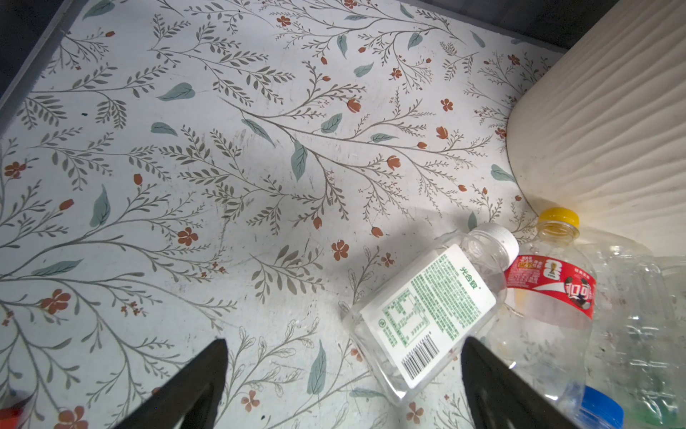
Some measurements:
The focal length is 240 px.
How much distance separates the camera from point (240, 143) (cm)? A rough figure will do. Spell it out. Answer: Twenty-three centimetres
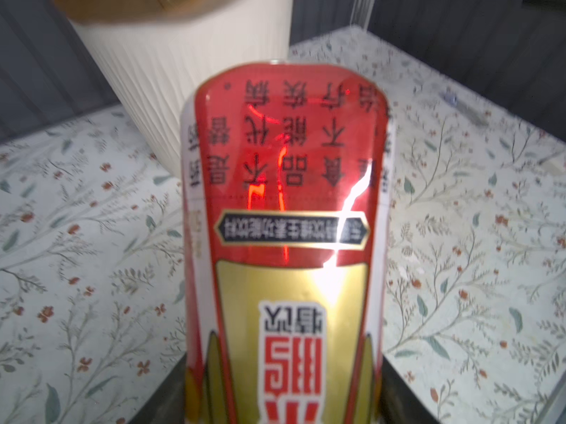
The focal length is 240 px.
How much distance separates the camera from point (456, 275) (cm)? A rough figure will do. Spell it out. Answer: Thirty-one centimetres
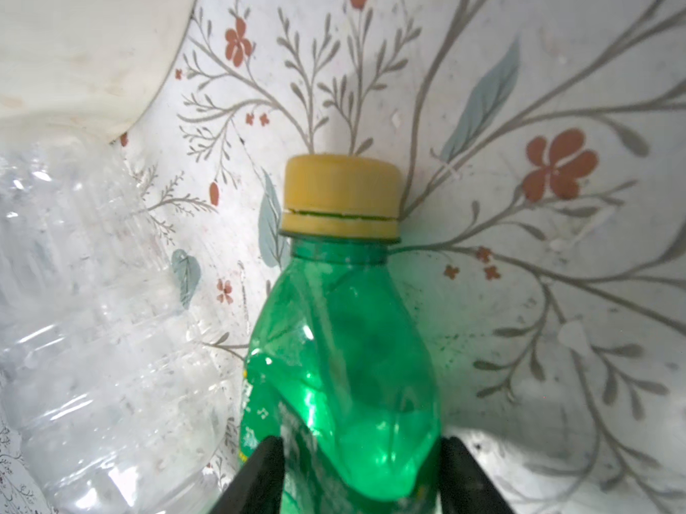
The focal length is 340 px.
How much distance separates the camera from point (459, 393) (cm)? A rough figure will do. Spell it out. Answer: Ten centimetres
